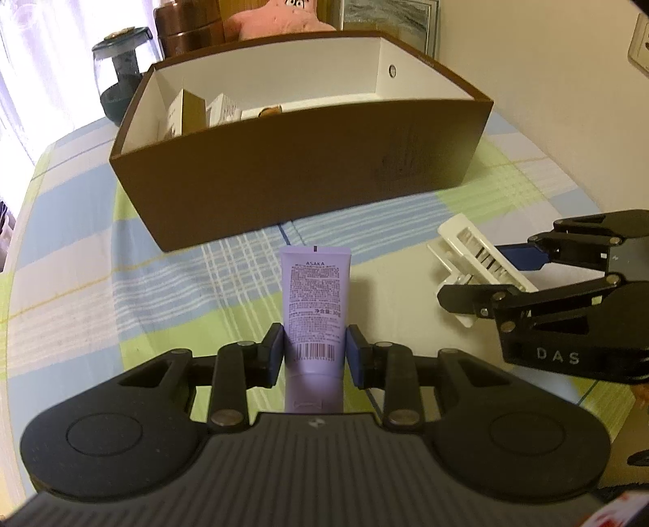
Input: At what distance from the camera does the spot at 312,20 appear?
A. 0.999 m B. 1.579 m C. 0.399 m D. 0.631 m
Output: C.
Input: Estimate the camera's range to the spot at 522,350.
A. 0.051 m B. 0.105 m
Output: B.
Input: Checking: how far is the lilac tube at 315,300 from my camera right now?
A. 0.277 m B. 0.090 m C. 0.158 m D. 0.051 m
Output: C.
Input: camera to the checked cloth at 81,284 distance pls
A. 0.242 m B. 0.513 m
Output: A.
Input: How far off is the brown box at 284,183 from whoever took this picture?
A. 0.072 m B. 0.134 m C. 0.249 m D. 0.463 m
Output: C.
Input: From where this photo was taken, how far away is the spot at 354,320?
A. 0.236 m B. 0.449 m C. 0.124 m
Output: A.
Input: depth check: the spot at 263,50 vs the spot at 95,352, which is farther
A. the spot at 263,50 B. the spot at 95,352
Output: A.
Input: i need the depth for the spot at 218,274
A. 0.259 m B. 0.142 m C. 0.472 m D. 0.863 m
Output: A.
